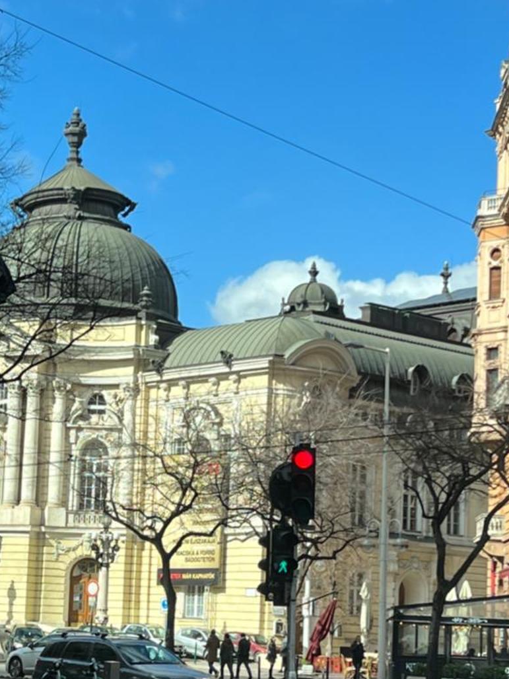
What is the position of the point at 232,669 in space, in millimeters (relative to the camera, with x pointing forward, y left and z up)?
(54694, 773, -11428)

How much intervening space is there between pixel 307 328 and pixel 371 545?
10.7 metres

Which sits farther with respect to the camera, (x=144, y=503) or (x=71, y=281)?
(x=144, y=503)

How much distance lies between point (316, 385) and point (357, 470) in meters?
5.71

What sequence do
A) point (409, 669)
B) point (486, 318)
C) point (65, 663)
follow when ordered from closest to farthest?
point (65, 663)
point (409, 669)
point (486, 318)

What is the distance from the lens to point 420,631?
54.2 m

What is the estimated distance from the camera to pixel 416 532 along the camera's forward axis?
261ft

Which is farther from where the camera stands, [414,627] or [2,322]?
[414,627]

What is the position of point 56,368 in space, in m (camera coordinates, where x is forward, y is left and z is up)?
(78.15, 9.75, -1.41)

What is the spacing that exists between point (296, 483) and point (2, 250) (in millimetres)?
6601

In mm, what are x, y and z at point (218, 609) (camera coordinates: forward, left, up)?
(73704, 1688, -12575)

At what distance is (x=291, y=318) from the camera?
2981 inches

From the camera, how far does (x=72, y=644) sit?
3180cm

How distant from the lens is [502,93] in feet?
210

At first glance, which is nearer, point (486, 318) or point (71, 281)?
point (71, 281)

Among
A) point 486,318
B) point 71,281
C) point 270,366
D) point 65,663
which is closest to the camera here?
point 71,281

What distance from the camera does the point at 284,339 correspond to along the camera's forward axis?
74.1m

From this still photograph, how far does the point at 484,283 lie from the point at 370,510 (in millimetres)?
11174

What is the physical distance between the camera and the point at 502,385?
164 feet

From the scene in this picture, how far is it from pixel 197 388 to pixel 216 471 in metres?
18.6

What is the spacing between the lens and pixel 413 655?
51508mm

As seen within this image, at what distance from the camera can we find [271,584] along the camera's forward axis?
17.0 m

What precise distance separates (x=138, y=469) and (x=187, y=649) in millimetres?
10621
